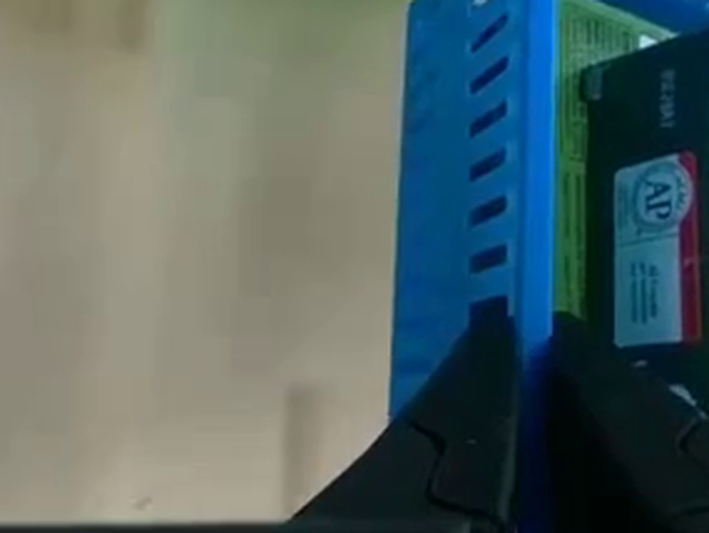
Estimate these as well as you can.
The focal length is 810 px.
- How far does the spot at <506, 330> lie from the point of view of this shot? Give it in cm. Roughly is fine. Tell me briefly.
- 10 centimeters, roughly.
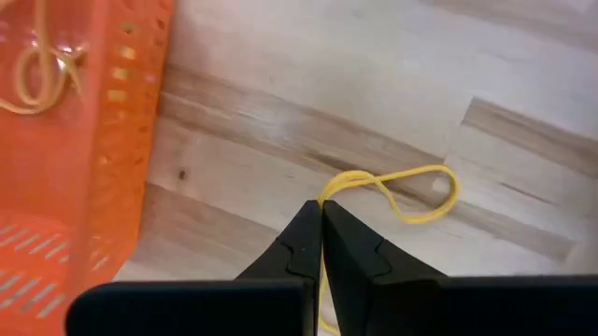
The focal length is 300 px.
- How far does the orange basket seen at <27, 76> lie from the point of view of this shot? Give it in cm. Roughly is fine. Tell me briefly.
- 14 centimeters, roughly.
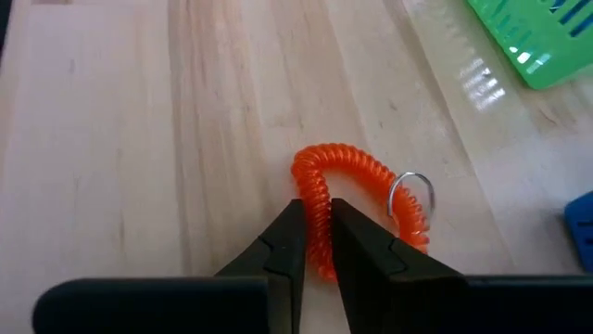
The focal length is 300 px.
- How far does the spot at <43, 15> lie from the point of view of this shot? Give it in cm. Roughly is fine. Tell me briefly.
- 12 centimeters, roughly.
